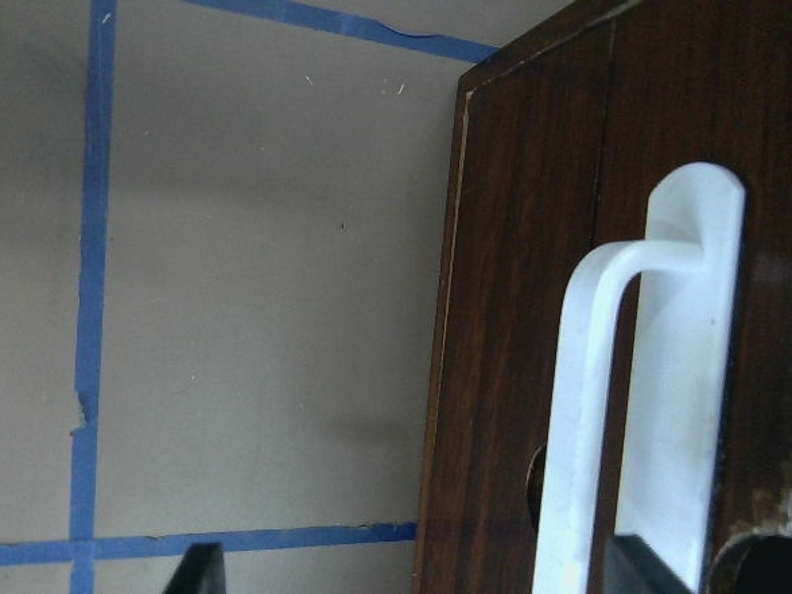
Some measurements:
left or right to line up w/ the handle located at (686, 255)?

right

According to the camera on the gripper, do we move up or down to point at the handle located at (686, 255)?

up

